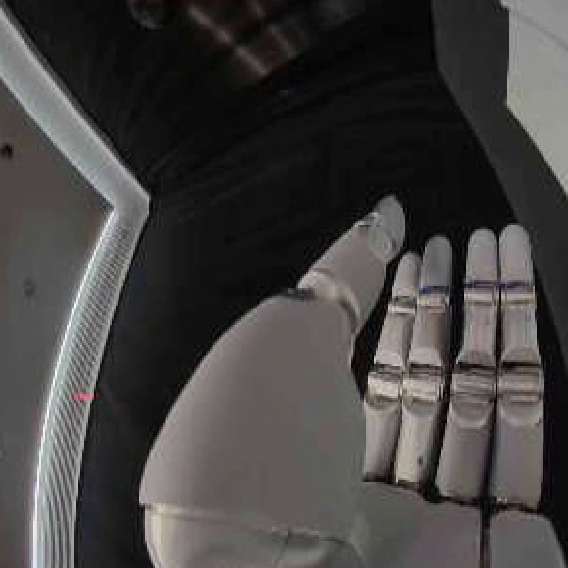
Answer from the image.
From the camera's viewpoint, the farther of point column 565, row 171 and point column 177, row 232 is point column 177, row 232.
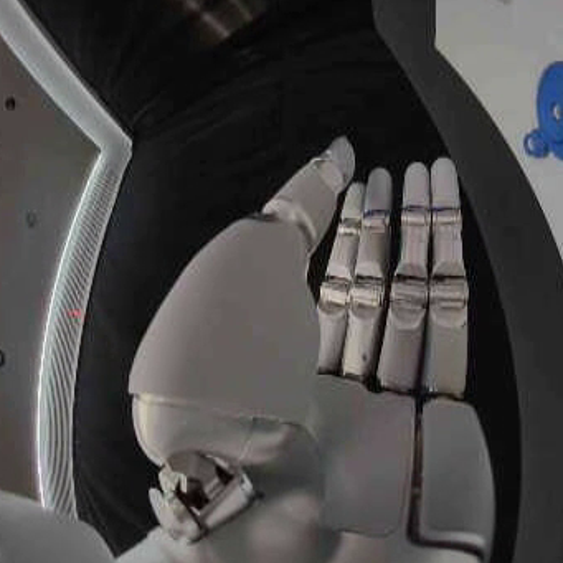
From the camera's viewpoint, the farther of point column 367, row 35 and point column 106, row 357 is point column 106, row 357.
